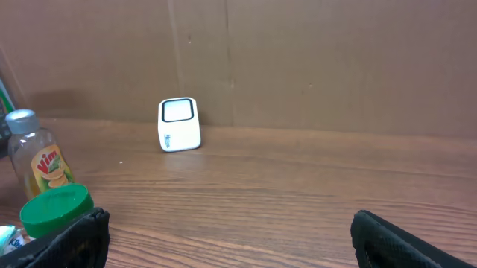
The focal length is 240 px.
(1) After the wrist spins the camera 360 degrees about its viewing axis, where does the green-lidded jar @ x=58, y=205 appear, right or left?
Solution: left
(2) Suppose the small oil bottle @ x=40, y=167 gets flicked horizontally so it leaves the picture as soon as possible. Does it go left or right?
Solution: left
